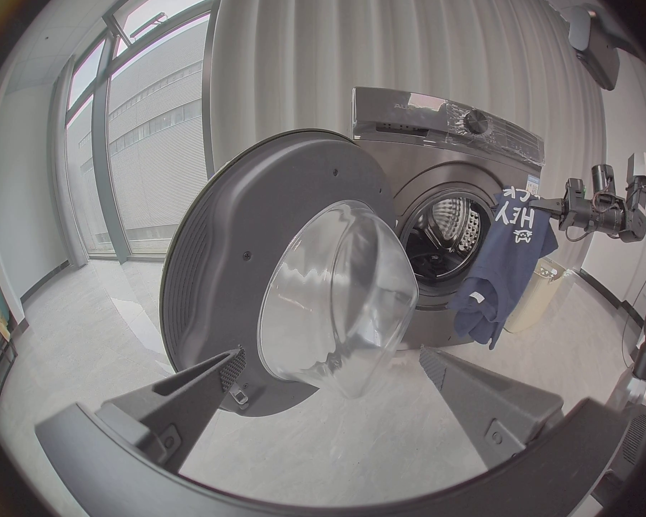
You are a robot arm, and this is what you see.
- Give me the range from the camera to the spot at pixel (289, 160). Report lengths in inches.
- about 5.6 inches
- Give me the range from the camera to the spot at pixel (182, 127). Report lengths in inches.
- about 34.8 inches
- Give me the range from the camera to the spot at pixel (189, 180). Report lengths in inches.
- about 40.5 inches
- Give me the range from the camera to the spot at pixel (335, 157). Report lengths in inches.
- about 7.2 inches
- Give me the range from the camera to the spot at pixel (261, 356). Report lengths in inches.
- about 7.3 inches
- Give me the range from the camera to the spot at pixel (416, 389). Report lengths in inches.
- about 20.2 inches
